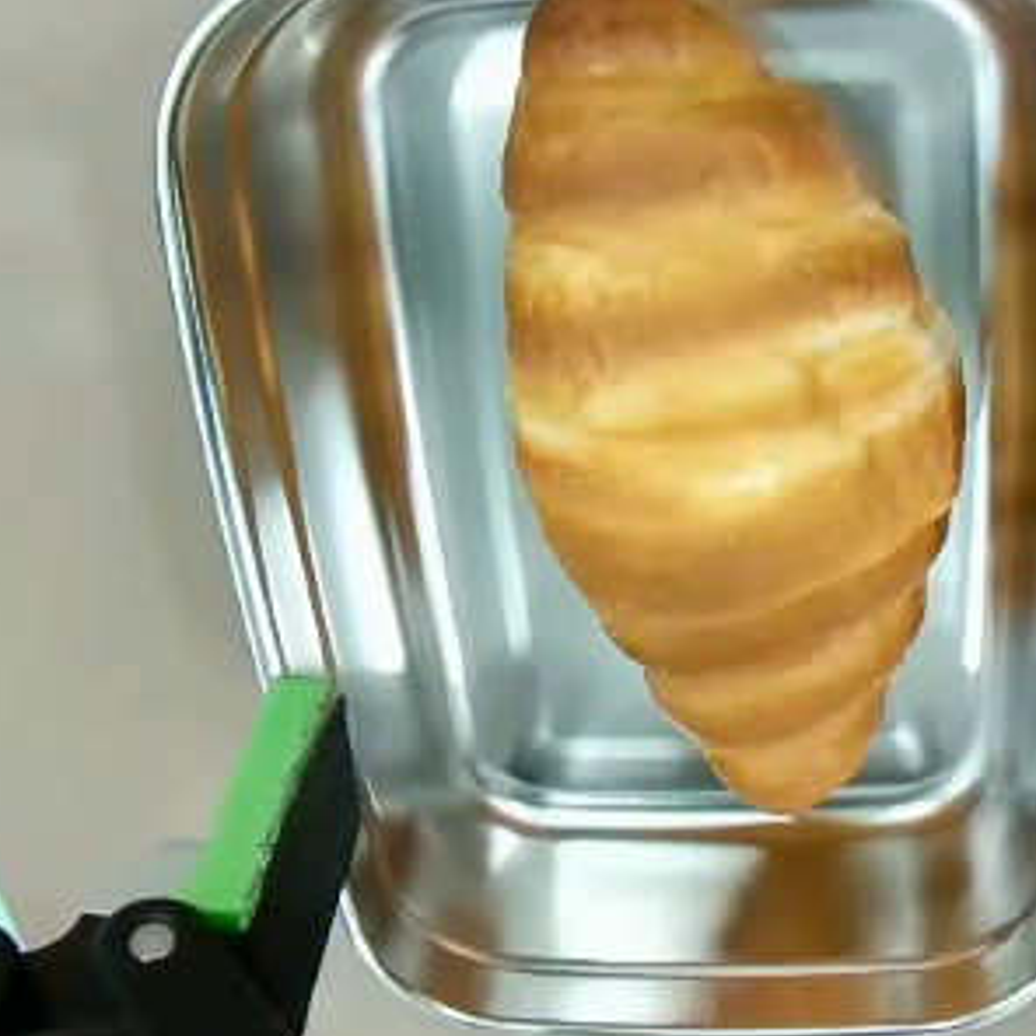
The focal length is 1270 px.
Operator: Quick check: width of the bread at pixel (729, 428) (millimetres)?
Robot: About 66 mm.
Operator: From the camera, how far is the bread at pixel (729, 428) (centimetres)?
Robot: About 17.0 cm.
